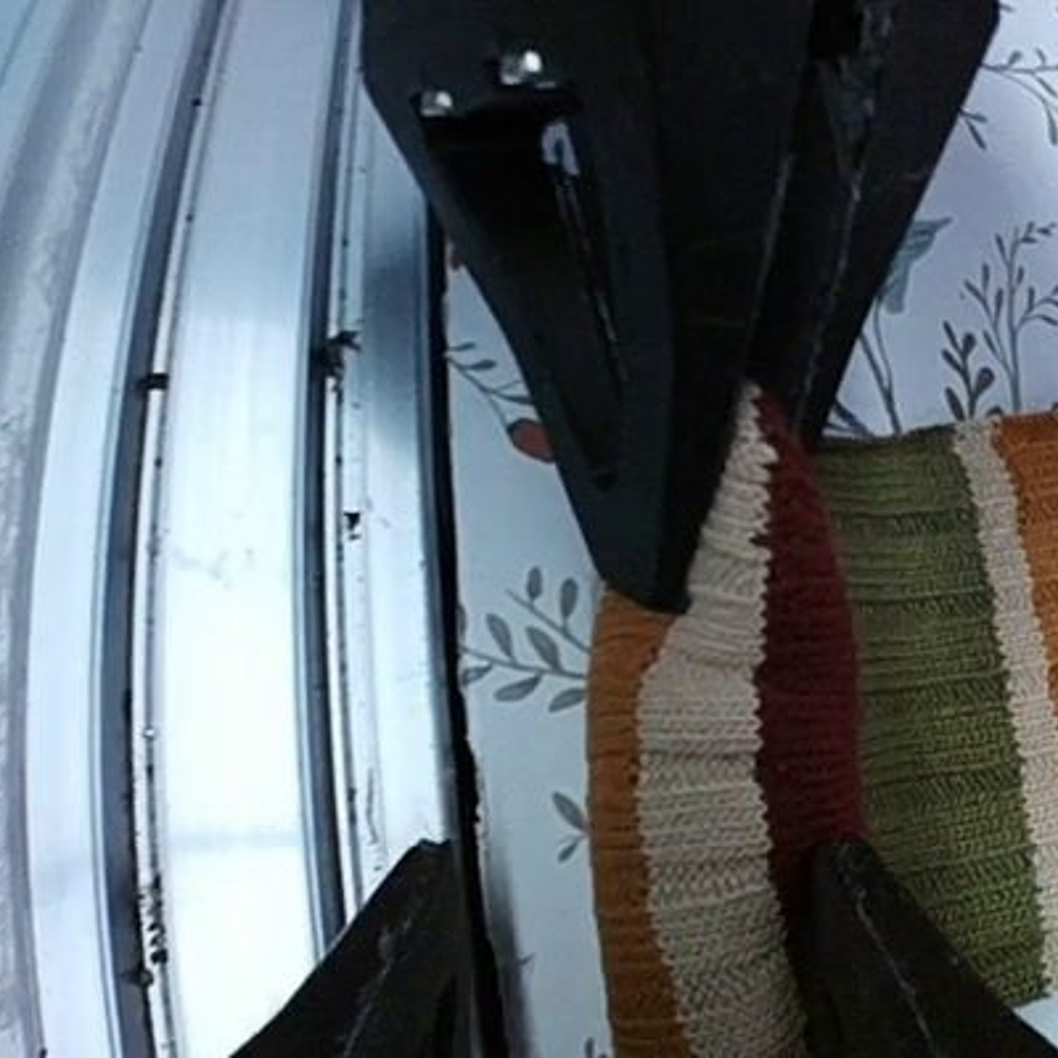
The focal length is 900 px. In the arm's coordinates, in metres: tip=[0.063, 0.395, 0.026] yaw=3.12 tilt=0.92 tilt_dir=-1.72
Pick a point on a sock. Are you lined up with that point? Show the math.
Sock: pixel (720, 702)
Going straight down, the gripper lands at: (635, 877)
Error right in the image ≈ 0.008 m
Error up in the image ≈ 0.018 m
Image right, in the arm's axes = (cos(yaw), sin(yaw)) = (cos(3.12), sin(3.12)) = (-1.000, 0.022)
Image up, in the arm's axes = (-sin(yaw), cos(yaw)) = (-0.022, -1.000)
Move = error right × image right + error up × image up = 0.008 × (-1.000, 0.022) + 0.018 × (-0.022, -1.000) = (-0.008, -0.018) m
New position = tip + move = (0.063, 0.395) + (-0.008, -0.018) = (0.055, 0.377) m
Length of the move = √((-0.008)² + (-0.018)²) = 0.01970 m
Lined up (within 0.02 m)? 0.01970 < 0.02, so yes
